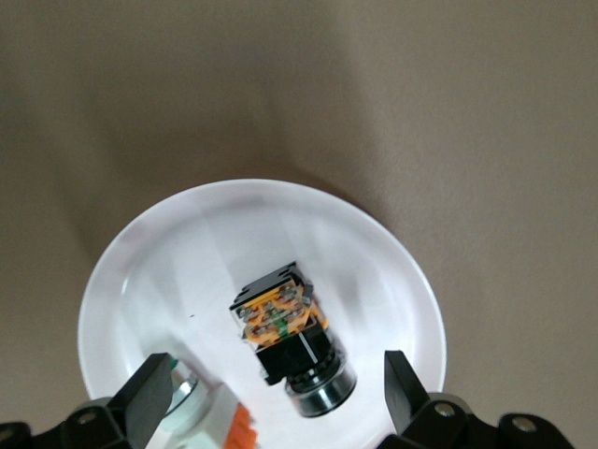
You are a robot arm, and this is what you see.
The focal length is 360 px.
Relative to the camera, pixel <505, 377> sits at a depth of 7.7 inches.
Relative to the camera, pixel <453, 62> sits at a depth of 6.5 inches.
Relative to the camera, pixel <254, 209> sits at a depth of 6.9 inches.
Relative to the camera, pixel <333, 137> sits at a depth of 6.9 inches.
Relative to the camera, pixel <99, 173> sits at a depth of 7.2 inches.
